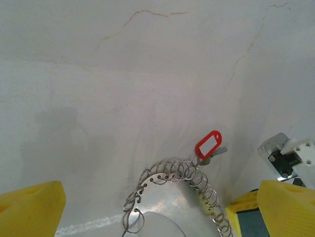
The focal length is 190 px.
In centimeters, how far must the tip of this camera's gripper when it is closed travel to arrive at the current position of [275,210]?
5.0

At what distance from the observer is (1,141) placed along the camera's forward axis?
0.160 meters

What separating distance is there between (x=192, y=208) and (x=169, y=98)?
0.470 feet

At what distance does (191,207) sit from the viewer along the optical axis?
0.247 meters

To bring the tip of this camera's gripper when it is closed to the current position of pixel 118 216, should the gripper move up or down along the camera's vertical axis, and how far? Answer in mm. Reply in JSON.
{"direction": "down", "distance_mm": 70}

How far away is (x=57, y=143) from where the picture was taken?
0.179 m

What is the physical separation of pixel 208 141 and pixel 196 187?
0.202 ft

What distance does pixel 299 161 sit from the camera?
181 mm

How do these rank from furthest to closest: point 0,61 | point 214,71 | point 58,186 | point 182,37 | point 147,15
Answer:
point 214,71 > point 182,37 > point 147,15 > point 0,61 > point 58,186

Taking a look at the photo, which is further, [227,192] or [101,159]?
[227,192]

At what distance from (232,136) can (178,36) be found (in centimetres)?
15.6

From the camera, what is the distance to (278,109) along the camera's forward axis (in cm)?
32.7

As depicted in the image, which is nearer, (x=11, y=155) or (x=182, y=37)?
(x=11, y=155)

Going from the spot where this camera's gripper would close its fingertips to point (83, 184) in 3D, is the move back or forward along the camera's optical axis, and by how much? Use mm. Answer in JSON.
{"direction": "forward", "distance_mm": 96}

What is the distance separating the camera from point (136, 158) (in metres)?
0.213

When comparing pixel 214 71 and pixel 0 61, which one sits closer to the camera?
pixel 0 61

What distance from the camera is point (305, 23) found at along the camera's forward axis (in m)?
0.362

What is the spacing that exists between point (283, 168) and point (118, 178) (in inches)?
6.60

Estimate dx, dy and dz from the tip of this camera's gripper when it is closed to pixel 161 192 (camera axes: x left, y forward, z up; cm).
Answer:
(-0.3, 13.4, -5.3)

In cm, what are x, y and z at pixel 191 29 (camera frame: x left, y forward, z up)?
(-4.3, 24.5, 11.3)

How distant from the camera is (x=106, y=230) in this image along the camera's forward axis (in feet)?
0.653

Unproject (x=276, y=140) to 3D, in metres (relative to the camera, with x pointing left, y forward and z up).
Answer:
(-0.123, 0.198, -0.023)

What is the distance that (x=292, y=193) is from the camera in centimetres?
7.4

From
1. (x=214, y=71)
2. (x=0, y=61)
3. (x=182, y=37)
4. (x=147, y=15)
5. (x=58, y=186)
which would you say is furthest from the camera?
(x=214, y=71)

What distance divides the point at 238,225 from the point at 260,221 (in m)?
0.029

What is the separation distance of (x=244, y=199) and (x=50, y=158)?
9.47 inches

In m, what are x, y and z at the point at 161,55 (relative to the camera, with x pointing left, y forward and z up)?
(-0.004, 0.226, 0.073)
